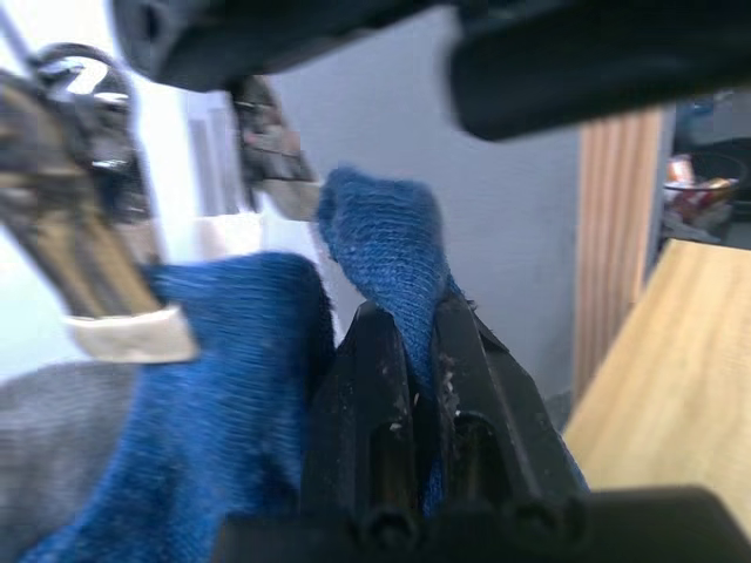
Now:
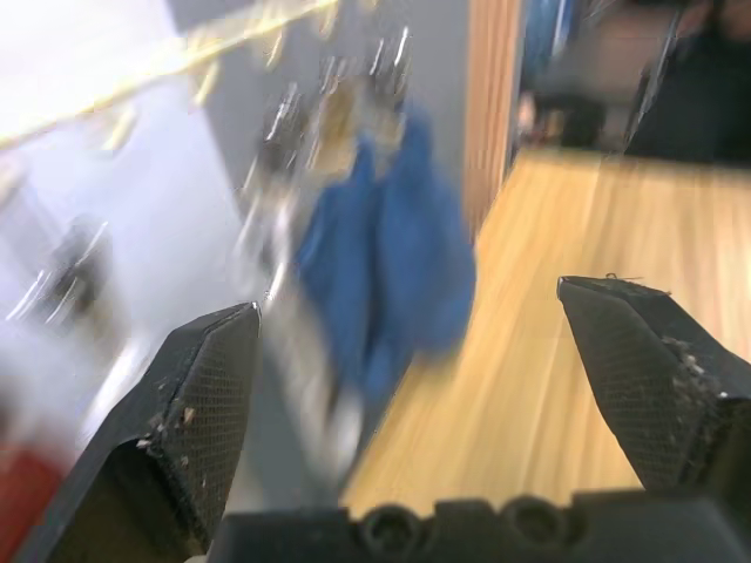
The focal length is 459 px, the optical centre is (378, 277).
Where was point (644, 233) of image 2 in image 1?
out of view
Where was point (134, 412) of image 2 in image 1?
on the gripper
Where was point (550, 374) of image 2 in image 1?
out of view
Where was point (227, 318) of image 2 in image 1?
on the gripper
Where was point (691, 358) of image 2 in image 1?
on the gripper
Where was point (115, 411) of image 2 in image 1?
on the gripper
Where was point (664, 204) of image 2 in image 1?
out of view
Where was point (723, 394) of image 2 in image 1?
on the gripper
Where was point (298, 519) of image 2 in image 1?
on the gripper
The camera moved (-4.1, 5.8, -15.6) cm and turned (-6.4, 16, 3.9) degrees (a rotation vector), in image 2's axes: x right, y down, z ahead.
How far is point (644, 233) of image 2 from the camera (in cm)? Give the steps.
Same point in image 1: out of view, so can't triangulate
Estimated depth ≈ 45.5 cm
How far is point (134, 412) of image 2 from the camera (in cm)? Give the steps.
Same point in image 1: it moves with the camera, so can't triangulate
Estimated depth ≈ 6.4 cm
